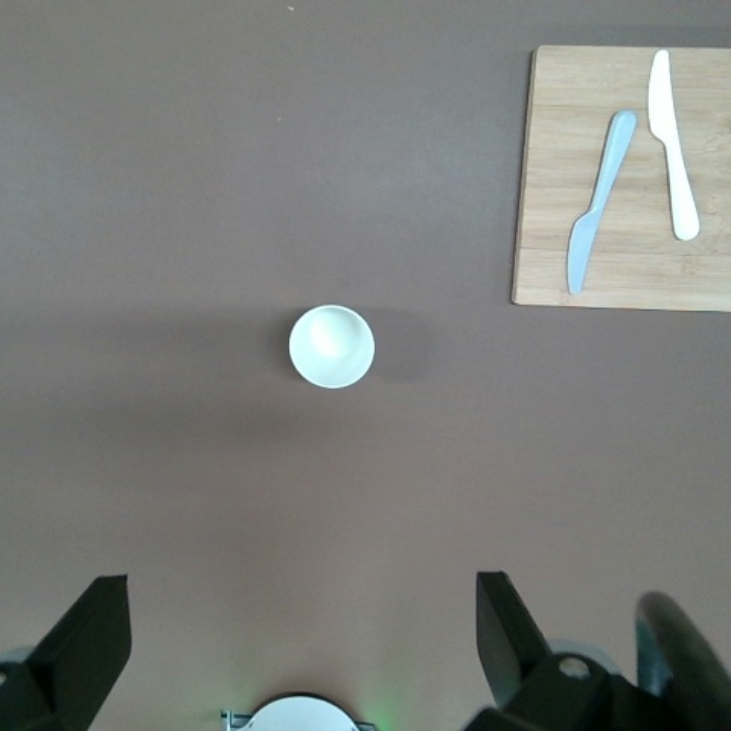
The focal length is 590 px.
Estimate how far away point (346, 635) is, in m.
0.69
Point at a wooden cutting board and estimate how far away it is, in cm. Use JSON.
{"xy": [719, 259], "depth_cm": 57.4}
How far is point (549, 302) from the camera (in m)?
0.59
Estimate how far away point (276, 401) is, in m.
0.63
